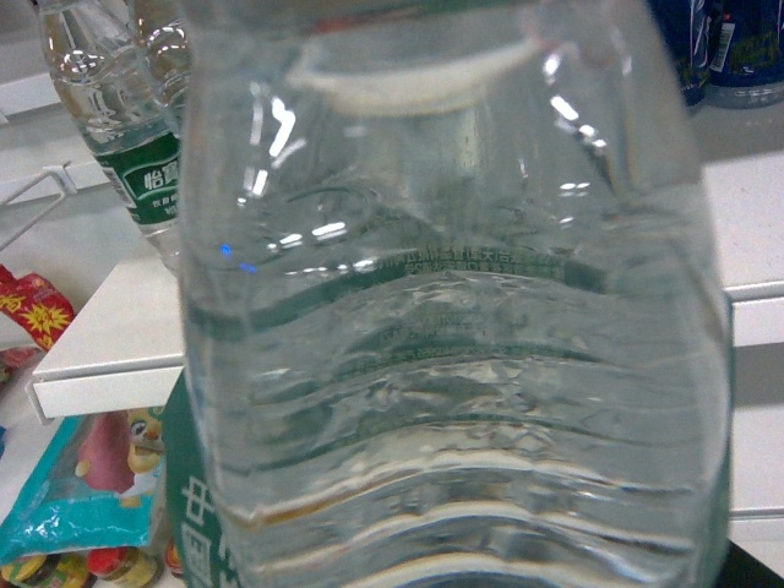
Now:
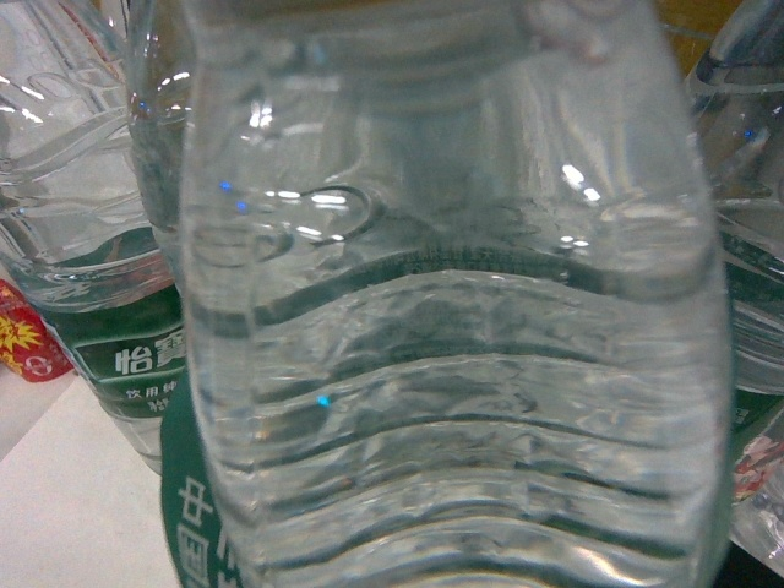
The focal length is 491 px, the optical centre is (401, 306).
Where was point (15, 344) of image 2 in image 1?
[51, 327]
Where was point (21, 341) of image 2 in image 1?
[55, 323]
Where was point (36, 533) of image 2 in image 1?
[119, 323]
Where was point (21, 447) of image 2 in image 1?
[95, 300]
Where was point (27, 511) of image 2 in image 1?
[110, 319]
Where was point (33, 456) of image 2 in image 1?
[104, 301]
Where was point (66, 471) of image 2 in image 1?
[126, 300]
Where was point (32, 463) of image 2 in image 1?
[104, 304]
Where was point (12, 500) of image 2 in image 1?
[100, 318]
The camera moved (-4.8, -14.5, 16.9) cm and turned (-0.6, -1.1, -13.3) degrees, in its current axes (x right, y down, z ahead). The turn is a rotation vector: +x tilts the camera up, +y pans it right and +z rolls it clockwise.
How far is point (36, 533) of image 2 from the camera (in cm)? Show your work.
In image 1: (119, 323)
Lens distortion: small
With the camera's turn undone = (119, 323) rotated by (0.6, 1.1, 13.3) degrees = (135, 254)
Parallax in y = 254 − 533 = -279 px
Pixels from centre = 254 − 306 = -52 px
Depth = (focal length × move down − pixels from centre × move ahead) / parallax = (491 × (-14.5) − (-52) × 16.9) / (-279) = (-7119.5 − (-878.8)) / (-279) = -6240.7 / (-279) = 22.4 cm
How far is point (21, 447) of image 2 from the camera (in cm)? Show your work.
In image 1: (95, 300)
Lens distortion: small
With the camera's turn undone = (95, 300) rotated by (0.6, 1.1, 13.3) degrees = (118, 227)
Parallax in y = 227 − 447 = -220 px
Pixels from centre = 227 − 306 = -79 px
Depth = (focal length × move down − pixels from centre × move ahead) / parallax = (491 × (-14.5) − (-79) × 16.9) / (-220) = (-7119.5 − (-1335.1)) / (-220) = -5784.4 / (-220) = 26.3 cm
